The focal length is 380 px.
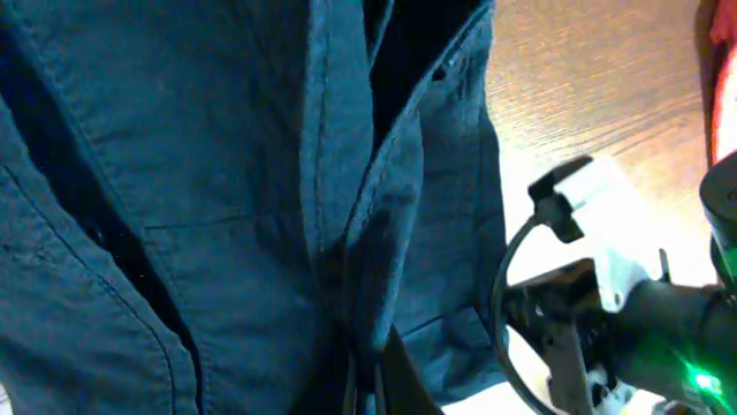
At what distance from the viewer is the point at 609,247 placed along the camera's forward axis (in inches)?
7.45

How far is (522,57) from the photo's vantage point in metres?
0.263

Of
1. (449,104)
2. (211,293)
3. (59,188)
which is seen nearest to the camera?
(59,188)

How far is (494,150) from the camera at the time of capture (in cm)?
25.5

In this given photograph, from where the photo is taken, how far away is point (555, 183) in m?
0.199

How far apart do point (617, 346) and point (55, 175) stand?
0.867 feet

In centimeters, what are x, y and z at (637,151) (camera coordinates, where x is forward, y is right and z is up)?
(31.5, 22.7, 4.9)

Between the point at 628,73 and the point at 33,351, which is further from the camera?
the point at 628,73

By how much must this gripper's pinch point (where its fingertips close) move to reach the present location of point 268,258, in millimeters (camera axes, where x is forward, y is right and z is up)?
(82, -47, 10)

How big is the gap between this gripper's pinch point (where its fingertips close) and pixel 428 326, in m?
0.179

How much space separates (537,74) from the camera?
270mm

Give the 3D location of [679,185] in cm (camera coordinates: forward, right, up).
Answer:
(33.9, 28.4, 2.2)

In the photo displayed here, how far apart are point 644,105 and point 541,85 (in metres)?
0.108

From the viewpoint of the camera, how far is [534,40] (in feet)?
0.867

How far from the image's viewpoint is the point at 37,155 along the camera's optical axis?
0.464ft

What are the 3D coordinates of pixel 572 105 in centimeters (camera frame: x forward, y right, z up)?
(28.5, 15.6, 8.0)

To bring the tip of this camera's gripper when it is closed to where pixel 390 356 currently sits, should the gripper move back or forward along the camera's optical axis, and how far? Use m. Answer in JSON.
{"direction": "back", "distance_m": 0.022}

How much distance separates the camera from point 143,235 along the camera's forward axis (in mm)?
159

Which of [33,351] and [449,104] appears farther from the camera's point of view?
[449,104]

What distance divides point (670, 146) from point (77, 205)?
1.397ft

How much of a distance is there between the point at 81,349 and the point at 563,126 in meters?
0.326

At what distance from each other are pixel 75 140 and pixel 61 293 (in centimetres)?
6.1

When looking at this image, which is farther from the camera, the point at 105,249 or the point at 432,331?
the point at 432,331

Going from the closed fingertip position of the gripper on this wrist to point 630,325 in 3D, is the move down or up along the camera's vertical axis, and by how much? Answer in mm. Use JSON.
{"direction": "down", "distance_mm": 23}

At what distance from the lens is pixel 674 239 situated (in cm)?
35.0

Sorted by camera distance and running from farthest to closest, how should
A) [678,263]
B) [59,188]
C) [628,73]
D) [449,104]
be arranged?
1. [678,263]
2. [628,73]
3. [449,104]
4. [59,188]

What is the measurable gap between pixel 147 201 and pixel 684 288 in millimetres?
247
